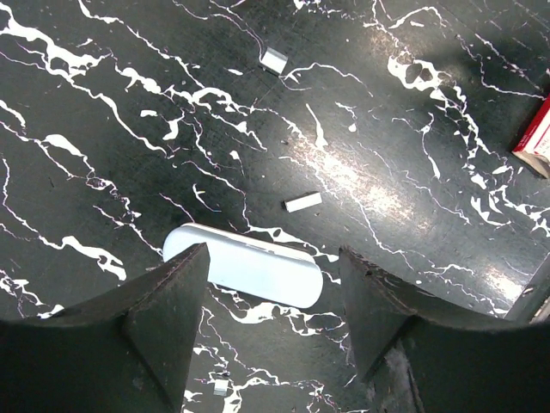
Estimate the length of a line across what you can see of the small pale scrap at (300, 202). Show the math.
Real size ≈ 2.7 cm
Edge pixels: (285, 207), (320, 197)
Size in pixels = √((320 − 285)² + (207 − 197)²) = 36 px
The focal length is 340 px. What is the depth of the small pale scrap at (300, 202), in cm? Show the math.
Depth = focal length × real size ÷ size in pixels = 340 × 2.7 ÷ 36 = 25.5 cm
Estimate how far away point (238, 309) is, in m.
0.258
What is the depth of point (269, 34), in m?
0.241
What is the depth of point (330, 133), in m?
0.251
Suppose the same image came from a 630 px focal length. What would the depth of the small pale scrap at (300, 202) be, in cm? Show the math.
Depth = focal length × real size ÷ size in pixels = 630 × 2.7 ÷ 36 = 47.2 cm
